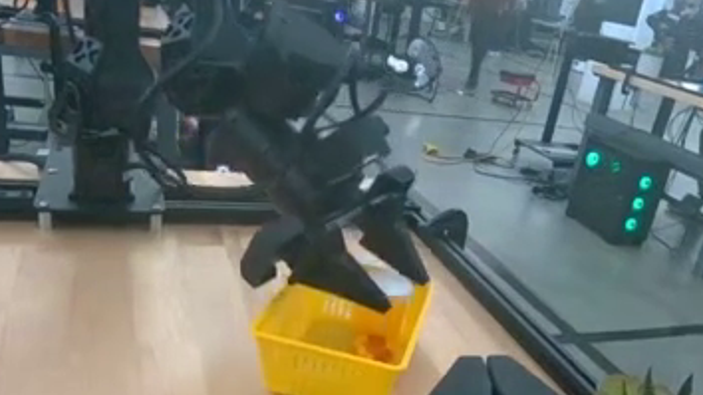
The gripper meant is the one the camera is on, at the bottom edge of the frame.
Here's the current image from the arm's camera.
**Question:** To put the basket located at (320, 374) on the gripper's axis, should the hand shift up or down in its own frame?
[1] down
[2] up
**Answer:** 1

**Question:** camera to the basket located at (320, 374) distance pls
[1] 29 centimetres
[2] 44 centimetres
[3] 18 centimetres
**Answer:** 2

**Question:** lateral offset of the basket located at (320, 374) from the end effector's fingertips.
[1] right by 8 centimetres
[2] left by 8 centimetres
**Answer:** 2

